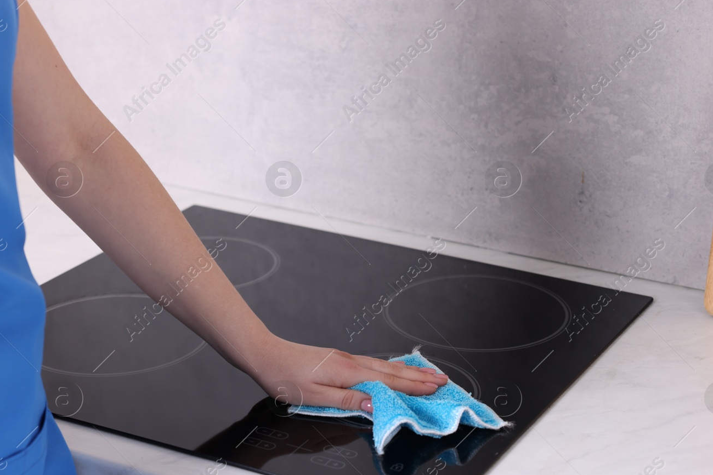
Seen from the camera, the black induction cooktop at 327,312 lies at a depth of 1.4 m.
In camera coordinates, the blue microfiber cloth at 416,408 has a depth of 1.1 m.
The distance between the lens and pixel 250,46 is 1.6 m.
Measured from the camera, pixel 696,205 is 1.4 m away.
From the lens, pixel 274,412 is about 1.2 m away.
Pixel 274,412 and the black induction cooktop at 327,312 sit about 0.2 m from each other.
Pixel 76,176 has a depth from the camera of 1.1 m.
